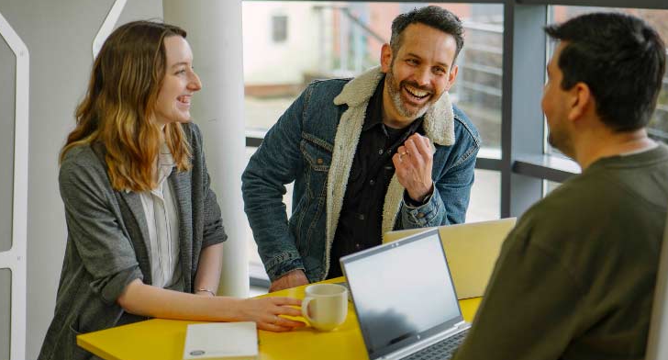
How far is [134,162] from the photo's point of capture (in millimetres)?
2308

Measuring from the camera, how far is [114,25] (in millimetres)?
3486

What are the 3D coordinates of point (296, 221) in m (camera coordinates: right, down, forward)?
(-0.11, 0.13, 2.92)

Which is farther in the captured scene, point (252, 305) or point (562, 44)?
point (252, 305)

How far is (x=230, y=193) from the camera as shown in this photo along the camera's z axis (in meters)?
3.32

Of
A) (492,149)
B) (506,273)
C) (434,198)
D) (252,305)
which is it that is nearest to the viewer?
(506,273)

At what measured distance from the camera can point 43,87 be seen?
3.28 meters

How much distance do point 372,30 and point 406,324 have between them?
11.5ft

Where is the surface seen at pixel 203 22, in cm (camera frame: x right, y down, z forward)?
(-44, -53, 322)

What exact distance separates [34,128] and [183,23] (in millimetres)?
618

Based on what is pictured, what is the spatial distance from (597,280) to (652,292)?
0.09m

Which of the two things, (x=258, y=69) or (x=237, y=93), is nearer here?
(x=237, y=93)

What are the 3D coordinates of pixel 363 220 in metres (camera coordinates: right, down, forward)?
(0.09, 0.12, 2.76)

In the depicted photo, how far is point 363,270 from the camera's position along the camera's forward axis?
1.85 meters

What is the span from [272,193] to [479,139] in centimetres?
63

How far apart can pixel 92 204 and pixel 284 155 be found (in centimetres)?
79

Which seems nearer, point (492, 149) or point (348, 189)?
point (348, 189)

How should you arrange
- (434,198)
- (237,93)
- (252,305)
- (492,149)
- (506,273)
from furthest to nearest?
(492,149)
(237,93)
(434,198)
(252,305)
(506,273)

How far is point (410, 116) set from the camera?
2707 mm

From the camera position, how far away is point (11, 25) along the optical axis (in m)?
3.14

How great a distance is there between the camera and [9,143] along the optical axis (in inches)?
125

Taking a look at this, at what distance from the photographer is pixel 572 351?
5.13ft

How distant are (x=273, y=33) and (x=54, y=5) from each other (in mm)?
3493
